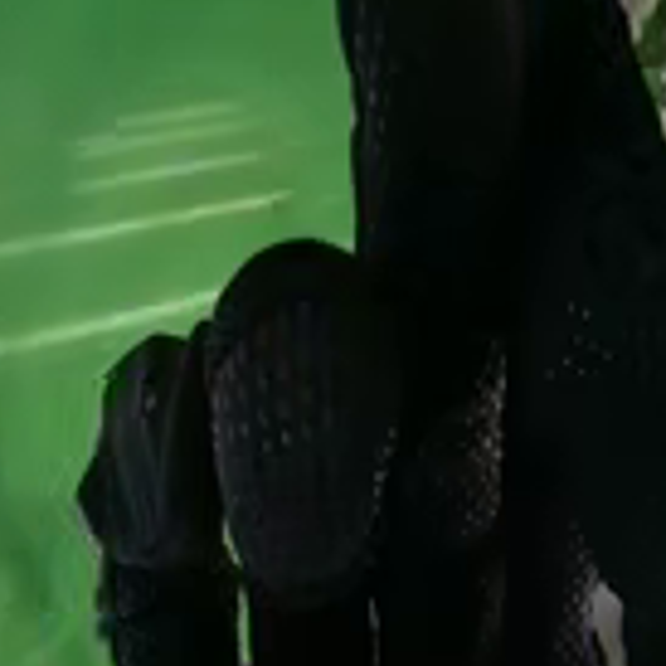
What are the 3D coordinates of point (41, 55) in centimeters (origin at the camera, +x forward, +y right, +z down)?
(108.9, -56.1, -30.0)

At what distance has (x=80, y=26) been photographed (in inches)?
43.08

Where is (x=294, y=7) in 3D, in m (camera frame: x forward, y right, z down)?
(1.140, -0.078, -0.373)

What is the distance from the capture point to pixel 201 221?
1.21 metres

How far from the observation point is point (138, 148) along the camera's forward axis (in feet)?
3.80

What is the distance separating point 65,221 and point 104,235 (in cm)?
7.4

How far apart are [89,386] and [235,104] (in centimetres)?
47.4

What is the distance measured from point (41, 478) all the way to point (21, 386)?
126 mm

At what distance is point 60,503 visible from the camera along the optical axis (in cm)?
124.9

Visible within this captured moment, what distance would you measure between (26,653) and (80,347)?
1.446 feet

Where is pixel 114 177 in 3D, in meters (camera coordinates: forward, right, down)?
(1.161, -0.451, -0.180)

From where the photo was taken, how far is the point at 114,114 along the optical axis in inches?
44.81

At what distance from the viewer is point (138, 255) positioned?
1.20 metres

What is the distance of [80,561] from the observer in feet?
4.21

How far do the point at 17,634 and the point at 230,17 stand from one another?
91.9 cm

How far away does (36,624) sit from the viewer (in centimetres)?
127.5

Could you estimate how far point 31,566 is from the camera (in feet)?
4.11

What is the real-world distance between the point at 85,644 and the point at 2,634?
173 millimetres
